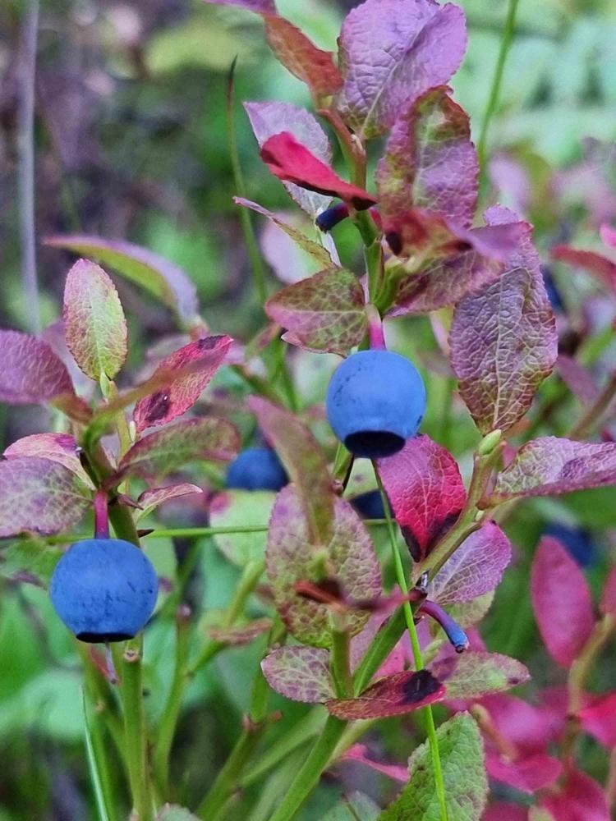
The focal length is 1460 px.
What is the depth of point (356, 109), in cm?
11.3
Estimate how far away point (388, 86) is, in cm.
11.3
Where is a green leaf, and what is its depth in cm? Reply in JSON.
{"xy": [94, 321], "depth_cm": 11.8}
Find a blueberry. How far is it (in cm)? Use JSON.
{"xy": [104, 589], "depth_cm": 10.5}
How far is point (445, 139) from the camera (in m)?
0.107
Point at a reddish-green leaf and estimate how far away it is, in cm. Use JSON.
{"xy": [505, 342], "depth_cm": 11.4}
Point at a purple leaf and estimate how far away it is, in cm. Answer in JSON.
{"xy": [302, 566], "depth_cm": 10.6}
